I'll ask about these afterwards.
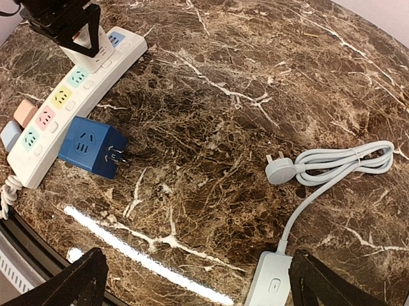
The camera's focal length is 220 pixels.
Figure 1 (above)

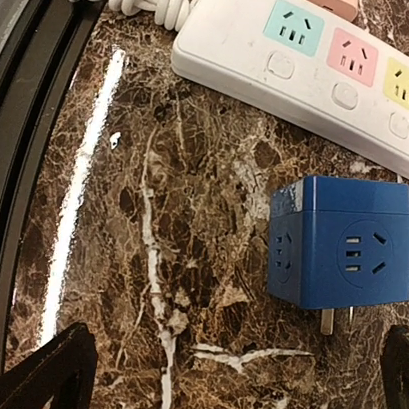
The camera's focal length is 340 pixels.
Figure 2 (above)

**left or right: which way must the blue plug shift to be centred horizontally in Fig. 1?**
right

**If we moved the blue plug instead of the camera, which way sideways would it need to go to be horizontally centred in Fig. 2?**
left

